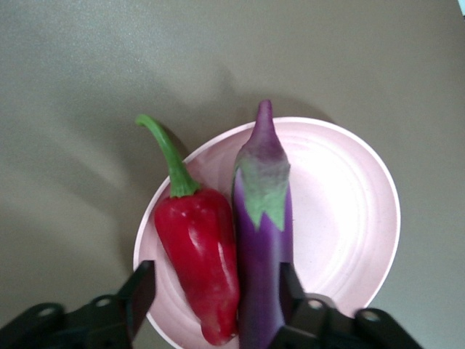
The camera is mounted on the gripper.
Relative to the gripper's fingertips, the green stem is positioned 1.7 cm left, 5.8 cm up and 0.4 cm back.
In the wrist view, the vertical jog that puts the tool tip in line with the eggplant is 4.8 cm up.
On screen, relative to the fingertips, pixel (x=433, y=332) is lower.
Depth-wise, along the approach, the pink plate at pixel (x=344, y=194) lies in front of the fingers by 6.4 cm.
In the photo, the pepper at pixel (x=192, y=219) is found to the left of the gripper.
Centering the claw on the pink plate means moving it 9.8 cm right and 4.3 cm up.
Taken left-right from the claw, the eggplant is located 2.6 cm right.
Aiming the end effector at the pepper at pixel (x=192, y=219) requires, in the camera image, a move up.
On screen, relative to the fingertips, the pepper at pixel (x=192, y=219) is higher.
